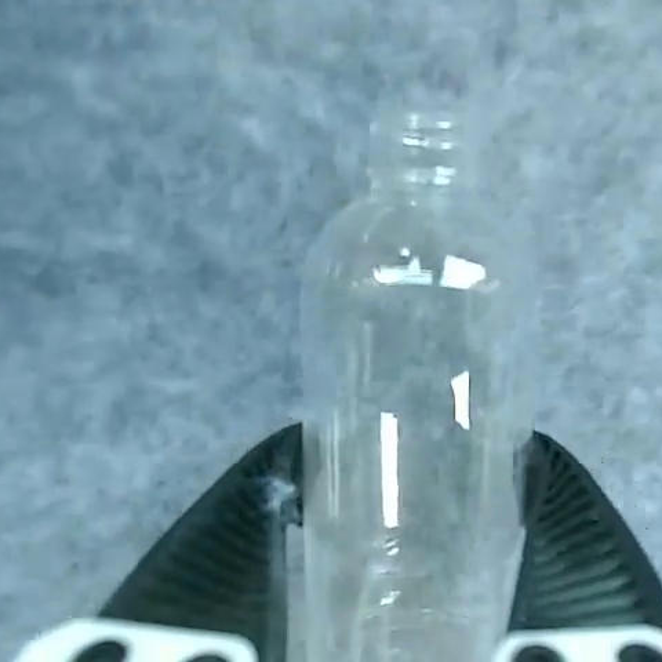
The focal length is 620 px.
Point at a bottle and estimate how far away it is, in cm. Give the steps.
Location: (417, 297)
Endpoints: (305, 384), (531, 384)
Size in pixels = 531 - 305 = 226 px
Physical size ≈ 4.6 cm
Distance from the camera = focal length · physical size / size in pixels = 620 · 4.6 / 226 = 12.6 cm
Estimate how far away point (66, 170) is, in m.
0.114
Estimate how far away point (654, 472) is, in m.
0.139
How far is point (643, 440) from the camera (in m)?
0.137
